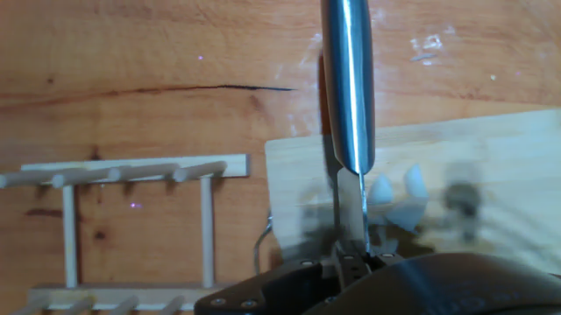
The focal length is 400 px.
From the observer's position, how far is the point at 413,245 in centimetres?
32.9

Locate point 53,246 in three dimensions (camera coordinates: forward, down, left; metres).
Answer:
(0.386, 0.085, 0.225)

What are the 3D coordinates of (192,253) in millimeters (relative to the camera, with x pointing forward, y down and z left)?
(369, 88, 87)

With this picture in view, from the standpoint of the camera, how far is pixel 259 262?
1.188ft

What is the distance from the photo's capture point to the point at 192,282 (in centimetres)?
36.9

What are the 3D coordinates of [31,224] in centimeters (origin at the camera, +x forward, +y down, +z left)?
(38.7, 6.4, 24.8)

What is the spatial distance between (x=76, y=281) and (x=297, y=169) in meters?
0.239

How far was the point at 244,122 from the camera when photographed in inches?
14.24

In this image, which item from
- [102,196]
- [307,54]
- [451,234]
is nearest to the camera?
[451,234]

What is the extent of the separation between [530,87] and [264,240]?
0.864 ft

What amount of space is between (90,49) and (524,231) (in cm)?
41.3

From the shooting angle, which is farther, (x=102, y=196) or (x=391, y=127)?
(x=102, y=196)

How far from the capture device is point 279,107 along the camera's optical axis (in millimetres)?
358

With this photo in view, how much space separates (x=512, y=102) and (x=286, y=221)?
21.6cm

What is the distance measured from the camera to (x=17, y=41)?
38.5cm

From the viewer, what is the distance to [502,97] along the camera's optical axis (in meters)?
0.336

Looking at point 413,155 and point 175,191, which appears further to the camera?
point 175,191

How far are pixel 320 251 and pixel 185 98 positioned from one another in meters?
0.185

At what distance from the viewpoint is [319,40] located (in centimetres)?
35.2

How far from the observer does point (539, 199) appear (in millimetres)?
318

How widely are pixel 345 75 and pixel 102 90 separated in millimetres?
284

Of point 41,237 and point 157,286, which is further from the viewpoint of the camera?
point 41,237

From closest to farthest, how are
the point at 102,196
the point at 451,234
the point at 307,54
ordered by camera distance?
the point at 451,234 < the point at 307,54 < the point at 102,196
